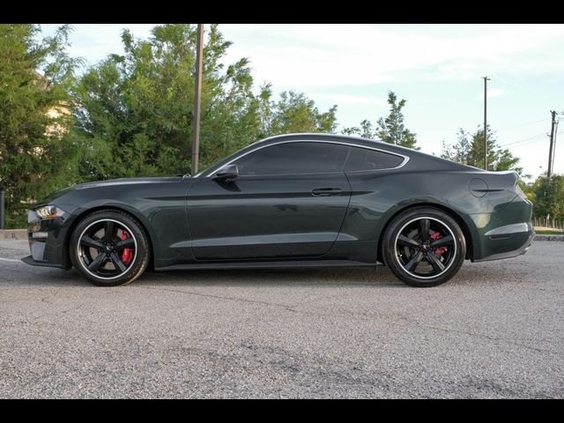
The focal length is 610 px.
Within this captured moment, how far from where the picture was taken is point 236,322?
424 cm

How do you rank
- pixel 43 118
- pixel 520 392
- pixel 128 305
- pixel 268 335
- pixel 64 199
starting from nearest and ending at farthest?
pixel 520 392 < pixel 268 335 < pixel 128 305 < pixel 64 199 < pixel 43 118

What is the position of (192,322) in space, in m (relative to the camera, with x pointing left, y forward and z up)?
(0.61, 4.21, -0.76)

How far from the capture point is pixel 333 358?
11.0ft

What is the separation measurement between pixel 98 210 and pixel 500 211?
3740 mm

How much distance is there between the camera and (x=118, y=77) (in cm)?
1895

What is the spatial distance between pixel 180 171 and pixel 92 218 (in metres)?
12.9

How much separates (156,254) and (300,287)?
1361mm

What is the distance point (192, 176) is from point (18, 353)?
2777mm

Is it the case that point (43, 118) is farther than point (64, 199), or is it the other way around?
point (43, 118)

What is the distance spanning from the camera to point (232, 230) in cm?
563

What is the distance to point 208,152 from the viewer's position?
19.4m

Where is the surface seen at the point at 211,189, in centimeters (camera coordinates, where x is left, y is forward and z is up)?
(66, 571, 21)

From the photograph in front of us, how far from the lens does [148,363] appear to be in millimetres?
3242

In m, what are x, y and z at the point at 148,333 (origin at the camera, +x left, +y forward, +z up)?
(0.85, 3.90, -0.78)

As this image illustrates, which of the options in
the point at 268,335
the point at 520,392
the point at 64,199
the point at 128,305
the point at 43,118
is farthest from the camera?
the point at 43,118

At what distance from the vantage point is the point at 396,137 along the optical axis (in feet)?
112

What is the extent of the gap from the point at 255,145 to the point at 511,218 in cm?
250

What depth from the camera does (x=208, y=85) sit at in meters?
23.0

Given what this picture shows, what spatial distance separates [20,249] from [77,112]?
9.22 meters

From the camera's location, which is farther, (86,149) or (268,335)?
(86,149)

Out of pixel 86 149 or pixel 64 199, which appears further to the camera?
pixel 86 149

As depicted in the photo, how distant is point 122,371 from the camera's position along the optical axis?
311 centimetres
